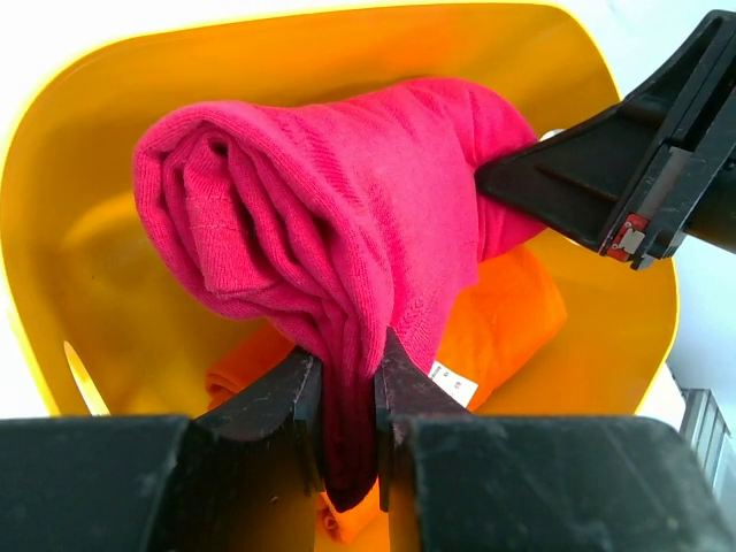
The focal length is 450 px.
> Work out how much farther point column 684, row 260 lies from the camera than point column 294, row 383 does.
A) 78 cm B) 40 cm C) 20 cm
B
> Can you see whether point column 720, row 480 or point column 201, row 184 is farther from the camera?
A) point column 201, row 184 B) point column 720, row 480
B
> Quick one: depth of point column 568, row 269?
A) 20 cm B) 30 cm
B
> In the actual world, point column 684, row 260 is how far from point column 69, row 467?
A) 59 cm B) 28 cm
A
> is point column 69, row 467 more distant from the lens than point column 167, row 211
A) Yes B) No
B
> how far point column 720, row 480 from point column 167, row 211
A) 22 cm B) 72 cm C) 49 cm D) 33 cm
B
